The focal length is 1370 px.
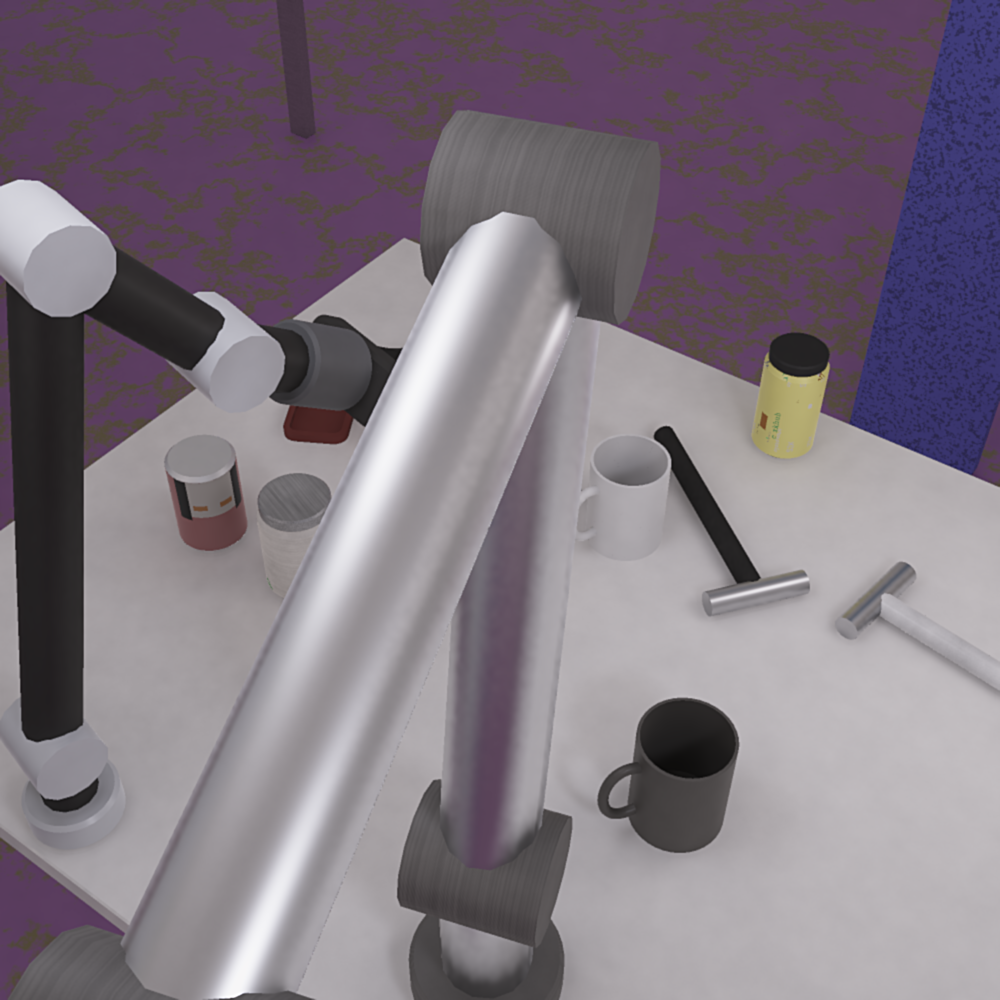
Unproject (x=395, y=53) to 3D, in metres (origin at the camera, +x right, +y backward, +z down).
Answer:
(-0.328, -4.308, -1.402)

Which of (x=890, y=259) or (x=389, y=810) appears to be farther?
(x=890, y=259)

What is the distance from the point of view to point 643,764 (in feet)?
3.83

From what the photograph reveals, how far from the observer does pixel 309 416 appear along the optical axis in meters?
1.64

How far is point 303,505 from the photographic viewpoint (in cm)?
136.6

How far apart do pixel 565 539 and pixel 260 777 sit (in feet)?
1.02

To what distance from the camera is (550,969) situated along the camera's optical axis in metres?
1.10

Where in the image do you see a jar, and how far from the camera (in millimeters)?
(790, 395), 1524 millimeters

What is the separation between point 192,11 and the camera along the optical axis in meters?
4.51

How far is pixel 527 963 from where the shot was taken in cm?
108.5

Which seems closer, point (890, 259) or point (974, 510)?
point (974, 510)

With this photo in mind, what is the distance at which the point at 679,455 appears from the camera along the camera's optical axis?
5.122 ft

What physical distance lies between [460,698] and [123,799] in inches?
19.39

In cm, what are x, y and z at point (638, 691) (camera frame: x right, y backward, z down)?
(13.6, -135.0, 18.9)

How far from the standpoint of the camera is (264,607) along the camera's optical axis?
142.6 cm

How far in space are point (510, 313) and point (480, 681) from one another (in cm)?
29.2

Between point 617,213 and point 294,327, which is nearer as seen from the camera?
point 617,213

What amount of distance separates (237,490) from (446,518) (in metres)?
0.87
